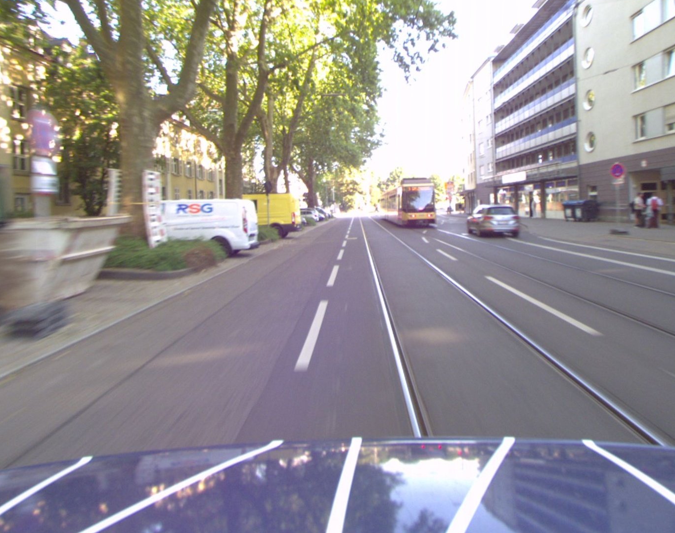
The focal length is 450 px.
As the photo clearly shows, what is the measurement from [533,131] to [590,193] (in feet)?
50.7

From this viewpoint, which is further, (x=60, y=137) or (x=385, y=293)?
(x=60, y=137)

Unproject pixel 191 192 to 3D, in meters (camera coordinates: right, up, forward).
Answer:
(-15.20, 8.01, 47.31)

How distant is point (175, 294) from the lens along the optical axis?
9.56 meters

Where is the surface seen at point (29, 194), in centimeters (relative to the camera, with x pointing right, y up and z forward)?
(-391, 94, 586)

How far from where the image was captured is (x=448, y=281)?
9286mm

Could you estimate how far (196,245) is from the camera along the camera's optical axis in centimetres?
1328

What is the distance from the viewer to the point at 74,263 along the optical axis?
8080 mm

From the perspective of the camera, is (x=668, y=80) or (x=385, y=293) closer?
(x=385, y=293)

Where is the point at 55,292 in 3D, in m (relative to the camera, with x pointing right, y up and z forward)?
(-4.79, -0.39, 8.03)

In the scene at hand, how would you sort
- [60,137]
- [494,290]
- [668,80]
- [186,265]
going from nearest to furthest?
[494,290] < [186,265] < [668,80] < [60,137]

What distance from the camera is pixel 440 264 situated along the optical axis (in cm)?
1181

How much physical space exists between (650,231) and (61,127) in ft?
103

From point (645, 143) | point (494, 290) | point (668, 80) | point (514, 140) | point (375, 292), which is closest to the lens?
point (494, 290)

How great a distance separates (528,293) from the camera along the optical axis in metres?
7.80

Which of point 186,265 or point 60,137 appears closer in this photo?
point 186,265

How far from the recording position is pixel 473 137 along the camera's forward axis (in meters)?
57.9

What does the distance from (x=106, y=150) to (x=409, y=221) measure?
61.9ft

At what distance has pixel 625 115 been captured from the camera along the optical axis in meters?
24.0

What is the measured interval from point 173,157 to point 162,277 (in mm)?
35632

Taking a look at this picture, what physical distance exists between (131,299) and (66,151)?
922 inches

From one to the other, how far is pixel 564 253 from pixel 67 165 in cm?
2411

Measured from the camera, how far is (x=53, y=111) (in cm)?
2223
